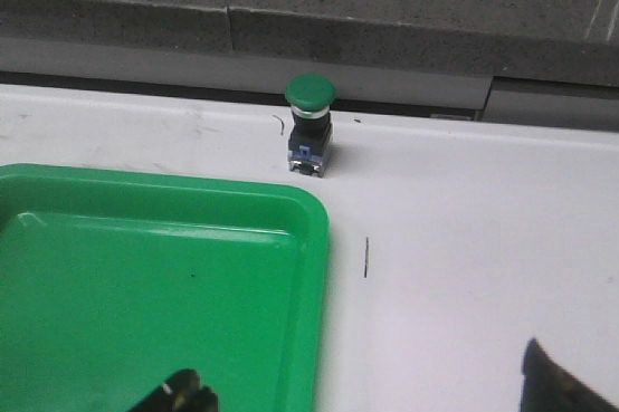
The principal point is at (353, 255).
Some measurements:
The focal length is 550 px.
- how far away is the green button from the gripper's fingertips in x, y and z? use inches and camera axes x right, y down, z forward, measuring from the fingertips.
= -1.5, -6.1, 11.7
